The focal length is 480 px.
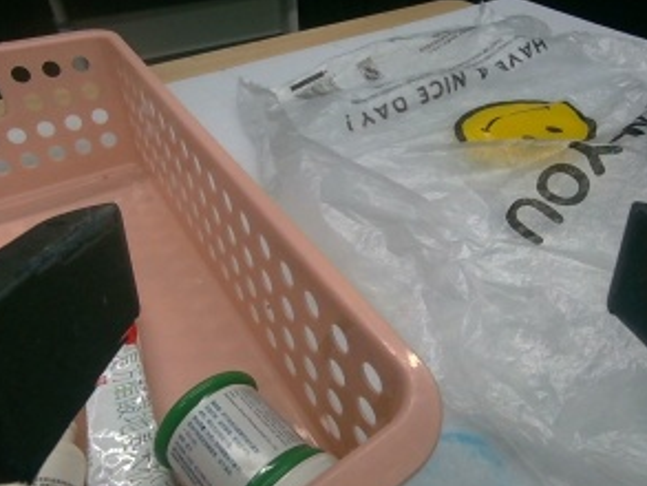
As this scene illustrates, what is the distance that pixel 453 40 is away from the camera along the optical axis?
1.366 feet

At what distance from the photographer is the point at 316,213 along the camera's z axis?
0.286m

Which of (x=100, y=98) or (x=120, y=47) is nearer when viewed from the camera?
(x=120, y=47)

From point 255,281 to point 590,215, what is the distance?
206 mm

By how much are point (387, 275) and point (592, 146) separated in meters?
0.191

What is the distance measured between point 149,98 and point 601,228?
0.832 ft

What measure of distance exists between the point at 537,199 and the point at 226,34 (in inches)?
66.81

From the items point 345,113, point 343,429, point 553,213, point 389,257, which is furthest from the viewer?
point 345,113

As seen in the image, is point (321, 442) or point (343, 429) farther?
point (321, 442)

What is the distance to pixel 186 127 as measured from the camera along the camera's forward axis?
7.76 inches

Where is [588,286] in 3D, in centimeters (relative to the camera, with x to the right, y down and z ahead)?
(13.5, 2.2, 23.5)

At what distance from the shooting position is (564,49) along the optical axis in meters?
0.440

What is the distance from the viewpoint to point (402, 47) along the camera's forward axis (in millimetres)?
414

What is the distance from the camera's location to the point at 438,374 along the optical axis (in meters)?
0.202

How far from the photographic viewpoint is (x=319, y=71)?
40.4 centimetres

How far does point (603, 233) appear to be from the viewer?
0.866 feet

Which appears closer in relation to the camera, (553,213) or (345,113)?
(553,213)

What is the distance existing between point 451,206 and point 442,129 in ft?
0.289

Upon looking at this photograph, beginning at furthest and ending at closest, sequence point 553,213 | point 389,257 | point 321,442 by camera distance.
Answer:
point 553,213 > point 389,257 > point 321,442

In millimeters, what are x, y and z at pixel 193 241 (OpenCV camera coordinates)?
(-69, -1, 259)

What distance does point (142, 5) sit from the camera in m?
1.563

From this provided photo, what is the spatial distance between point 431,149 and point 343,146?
6.1 centimetres

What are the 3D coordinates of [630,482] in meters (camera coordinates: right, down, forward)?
(0.111, 0.087, 0.165)
